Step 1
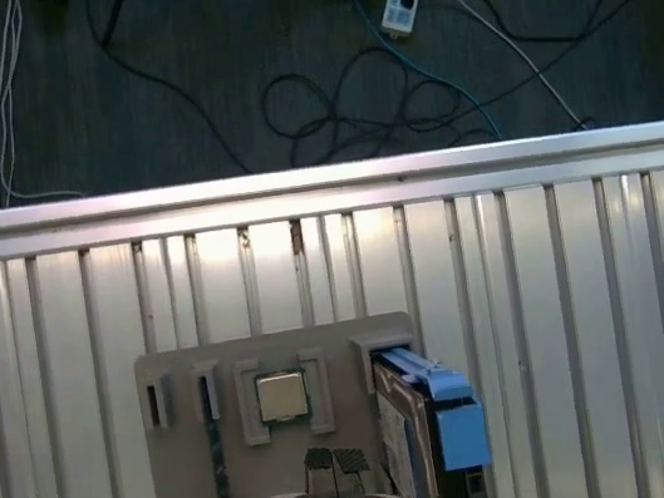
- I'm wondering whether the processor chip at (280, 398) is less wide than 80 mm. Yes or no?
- yes
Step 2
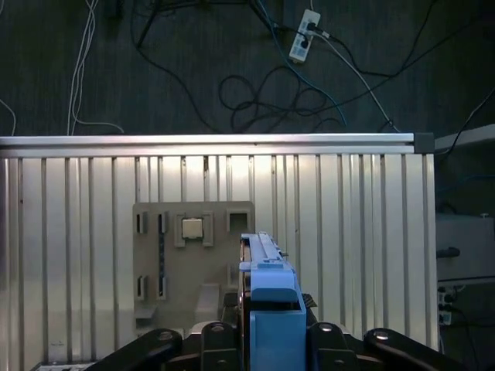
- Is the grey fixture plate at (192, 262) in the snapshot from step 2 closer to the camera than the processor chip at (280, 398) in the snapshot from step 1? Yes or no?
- no
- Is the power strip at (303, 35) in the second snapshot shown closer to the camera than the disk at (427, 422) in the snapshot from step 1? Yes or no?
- no
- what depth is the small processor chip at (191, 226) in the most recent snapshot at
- about 516 mm
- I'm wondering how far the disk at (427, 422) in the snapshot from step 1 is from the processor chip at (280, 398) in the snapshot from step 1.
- about 151 mm
